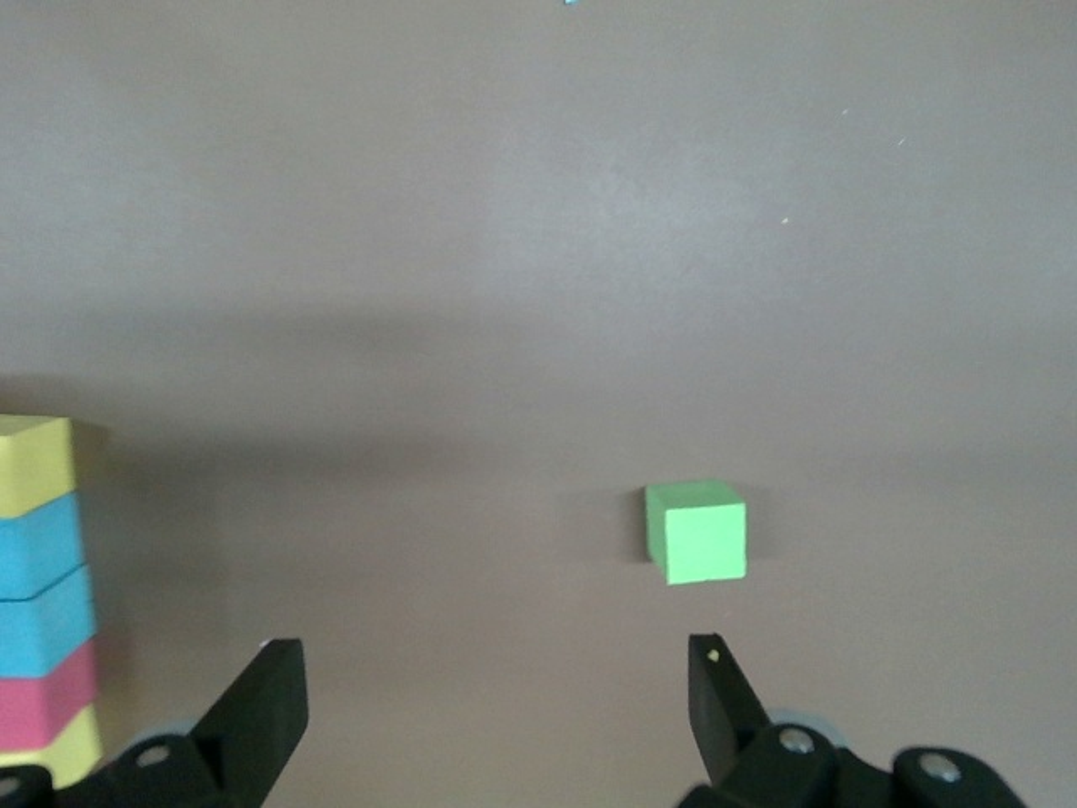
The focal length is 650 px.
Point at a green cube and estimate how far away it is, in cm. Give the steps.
Position in the image: (697, 520)
Edges: (693, 482), (701, 580)
Size in pixels = √((701 - 693)² + (580 - 482)²) = 98 px
Physical size ≈ 7.4 cm
Depth = focal length × physical size / size in pixels = 650 × 7.4 / 98 = 49.1 cm
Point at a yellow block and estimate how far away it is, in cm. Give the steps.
Position in the image: (36, 441)
Edges: (37, 416), (37, 507)
Size in pixels = 507 - 416 = 91 px
Physical size ≈ 6.6 cm
Depth = focal length × physical size / size in pixels = 650 × 6.6 / 91 = 47.1 cm
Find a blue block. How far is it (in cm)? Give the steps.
Position in the image: (39, 539)
Edges: (41, 507), (41, 591)
Size in pixels = 591 - 507 = 84 px
Physical size ≈ 6.2 cm
Depth = focal length × physical size / size in pixels = 650 × 6.2 / 84 = 48.0 cm
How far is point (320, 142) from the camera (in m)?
0.458
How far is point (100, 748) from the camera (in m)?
0.552
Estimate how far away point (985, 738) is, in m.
0.594
